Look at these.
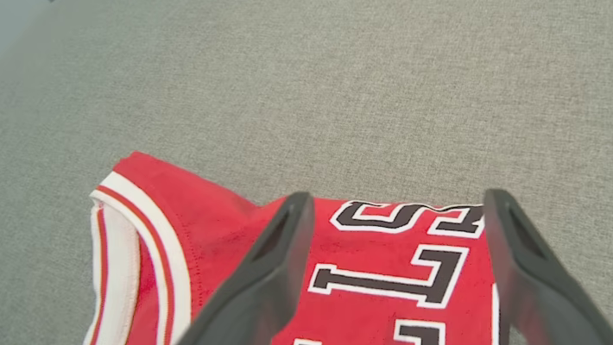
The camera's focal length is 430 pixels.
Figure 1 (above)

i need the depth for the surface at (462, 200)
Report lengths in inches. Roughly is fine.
Approximately 8 inches.
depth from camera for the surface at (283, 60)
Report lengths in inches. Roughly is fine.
Approximately 13 inches.
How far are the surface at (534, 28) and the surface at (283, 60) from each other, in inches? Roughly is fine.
Approximately 7 inches.
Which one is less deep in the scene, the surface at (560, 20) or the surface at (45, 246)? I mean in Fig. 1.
The surface at (560, 20).
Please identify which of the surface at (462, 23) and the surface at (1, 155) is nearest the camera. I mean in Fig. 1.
The surface at (462, 23).
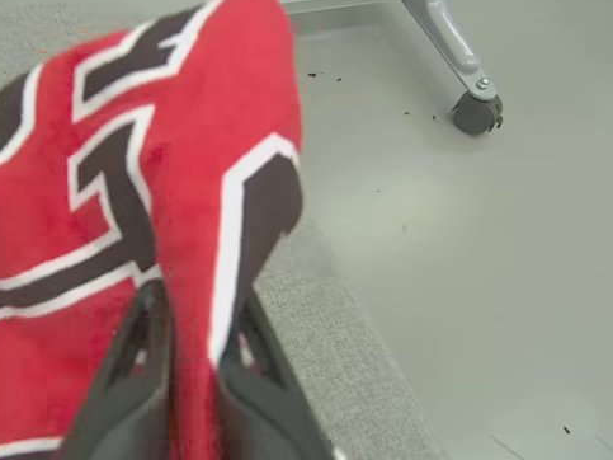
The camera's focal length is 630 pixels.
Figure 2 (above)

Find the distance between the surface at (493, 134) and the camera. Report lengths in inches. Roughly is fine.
Approximately 39 inches.
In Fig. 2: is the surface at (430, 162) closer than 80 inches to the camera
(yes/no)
Yes.
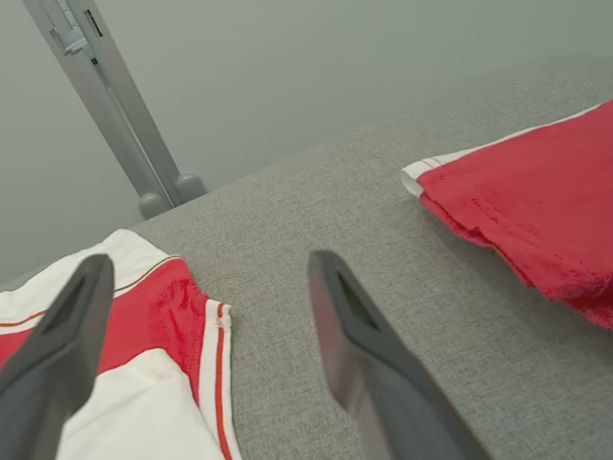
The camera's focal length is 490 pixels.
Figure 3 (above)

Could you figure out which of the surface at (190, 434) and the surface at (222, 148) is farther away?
The surface at (222, 148).
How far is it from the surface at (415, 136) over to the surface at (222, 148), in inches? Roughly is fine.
Approximately 14 inches.
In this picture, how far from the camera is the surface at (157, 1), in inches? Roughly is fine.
Approximately 22 inches.
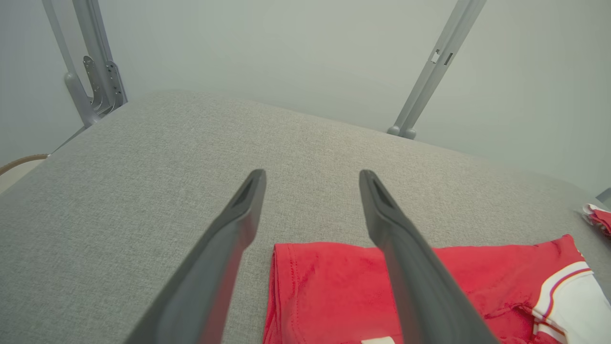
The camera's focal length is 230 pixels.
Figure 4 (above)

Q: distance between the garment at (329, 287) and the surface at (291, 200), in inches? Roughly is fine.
Approximately 4 inches.
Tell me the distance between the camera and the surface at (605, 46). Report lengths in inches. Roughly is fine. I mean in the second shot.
Approximately 47 inches.
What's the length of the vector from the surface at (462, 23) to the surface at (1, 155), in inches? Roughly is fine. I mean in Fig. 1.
Approximately 15 inches.
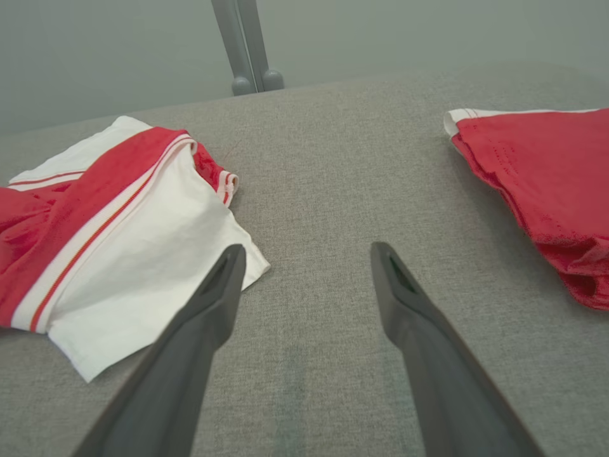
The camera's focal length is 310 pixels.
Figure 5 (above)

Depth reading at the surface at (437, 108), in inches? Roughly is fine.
Approximately 11 inches.
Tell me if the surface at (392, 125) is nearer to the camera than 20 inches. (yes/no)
Yes.
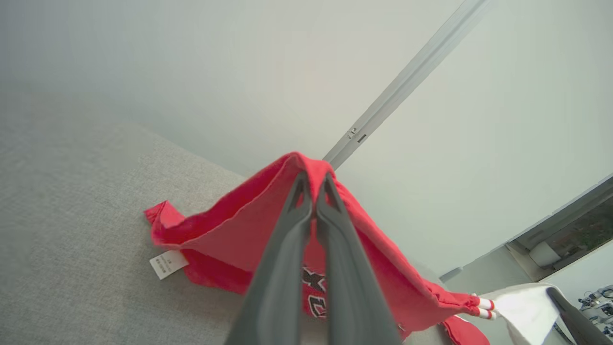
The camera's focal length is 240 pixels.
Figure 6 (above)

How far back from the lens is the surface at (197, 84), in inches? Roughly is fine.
Approximately 21 inches.
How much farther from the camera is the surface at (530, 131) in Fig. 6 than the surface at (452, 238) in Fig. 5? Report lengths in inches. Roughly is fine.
16 inches.
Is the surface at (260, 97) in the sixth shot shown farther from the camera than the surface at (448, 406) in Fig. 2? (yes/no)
No.
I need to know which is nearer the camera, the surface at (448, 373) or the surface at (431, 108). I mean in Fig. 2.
The surface at (448, 373).
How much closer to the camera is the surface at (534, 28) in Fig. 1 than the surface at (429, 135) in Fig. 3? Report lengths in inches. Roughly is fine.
5 inches.
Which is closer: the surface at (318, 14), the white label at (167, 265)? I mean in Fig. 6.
The white label at (167, 265).
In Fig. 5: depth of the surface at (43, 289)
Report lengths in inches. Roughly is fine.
Approximately 7 inches.
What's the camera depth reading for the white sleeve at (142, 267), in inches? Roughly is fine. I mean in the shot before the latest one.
Approximately 7 inches.
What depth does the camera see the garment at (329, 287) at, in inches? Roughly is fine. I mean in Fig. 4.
Approximately 8 inches.
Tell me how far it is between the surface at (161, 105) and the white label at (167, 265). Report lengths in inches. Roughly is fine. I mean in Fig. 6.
Approximately 17 inches.
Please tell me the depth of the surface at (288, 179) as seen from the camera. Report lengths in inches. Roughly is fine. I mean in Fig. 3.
Approximately 16 inches.
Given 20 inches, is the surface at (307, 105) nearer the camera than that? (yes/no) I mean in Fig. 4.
No.
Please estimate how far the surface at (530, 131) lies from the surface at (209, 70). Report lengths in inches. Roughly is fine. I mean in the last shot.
Approximately 33 inches.
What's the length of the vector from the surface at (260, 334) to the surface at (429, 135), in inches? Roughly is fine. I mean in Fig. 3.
Approximately 8 inches.
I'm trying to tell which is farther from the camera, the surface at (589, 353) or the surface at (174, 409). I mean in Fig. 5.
The surface at (589, 353).
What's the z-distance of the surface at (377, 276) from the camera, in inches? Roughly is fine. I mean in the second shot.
Approximately 31 inches.
